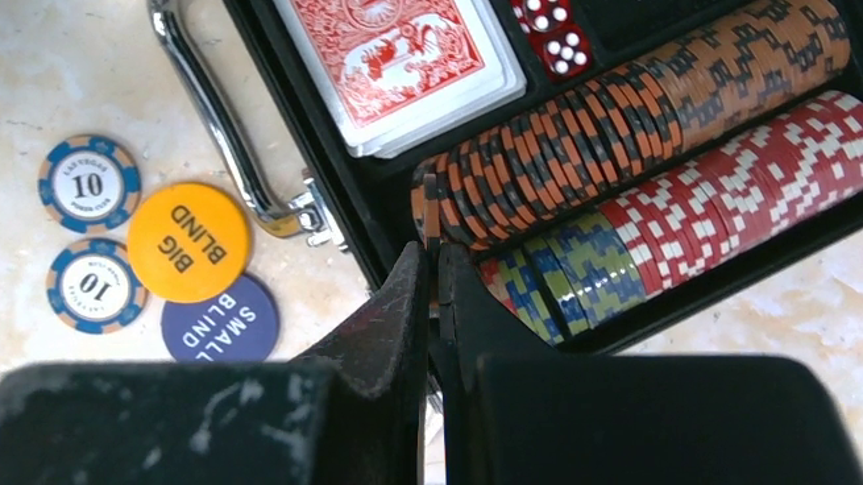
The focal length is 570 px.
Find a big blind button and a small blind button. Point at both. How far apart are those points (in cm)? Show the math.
Big blind button: at (187, 241), depth ≈ 23.0 cm
Small blind button: at (216, 319), depth ≈ 23.6 cm
Gap in the image plane ≈ 3.4 cm
Depth gap = 23.6 - 23.0 = 0.6 cm
Straight-line distance = sqrt(gap in the image plane^2 + depth gap^2) = sqrt(3.4^2 + 0.6^2) = 3.5 cm
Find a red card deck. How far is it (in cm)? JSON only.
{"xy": [377, 0], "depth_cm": 20.3}
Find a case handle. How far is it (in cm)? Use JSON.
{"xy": [206, 92], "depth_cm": 22.4}
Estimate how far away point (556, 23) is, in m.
0.211
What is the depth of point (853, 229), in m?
0.217
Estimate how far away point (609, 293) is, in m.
0.200
